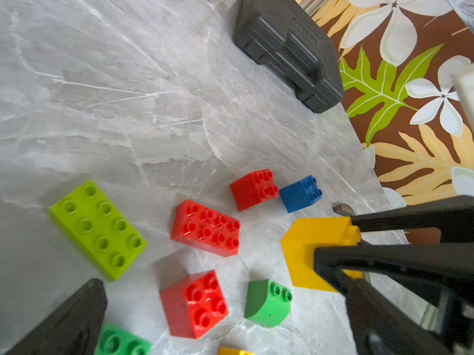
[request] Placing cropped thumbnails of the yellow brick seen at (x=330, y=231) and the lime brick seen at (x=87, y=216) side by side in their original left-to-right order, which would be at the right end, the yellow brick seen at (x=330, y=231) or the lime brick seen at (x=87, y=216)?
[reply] the yellow brick
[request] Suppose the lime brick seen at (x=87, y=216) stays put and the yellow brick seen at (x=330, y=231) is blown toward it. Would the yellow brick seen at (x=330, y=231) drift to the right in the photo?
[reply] no
